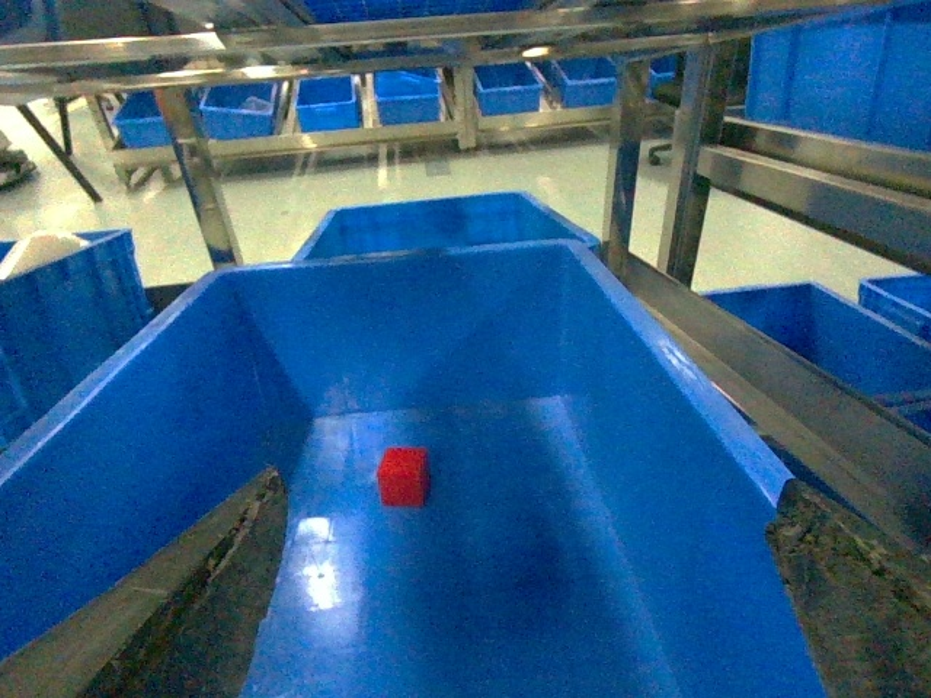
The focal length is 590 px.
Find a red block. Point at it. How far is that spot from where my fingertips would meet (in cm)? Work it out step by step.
Where the fingertips would meet: pixel (529, 494), depth ≈ 10.1 cm
Red block: pixel (403, 477), depth ≈ 47.4 cm
Ahead = object depth - fingertip depth = 47.4 - 10.1 = 37.3 cm
Right of the fingertips ≈ -6.9 cm
Down from the fingertips ≈ 7.1 cm
Straight-line distance = √(ahead² + right² + down²) = √(37.3² + (-6.9)² + 7.1²) = 38.6 cm
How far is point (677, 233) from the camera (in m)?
0.971
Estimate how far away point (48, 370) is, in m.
0.684
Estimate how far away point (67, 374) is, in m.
0.716
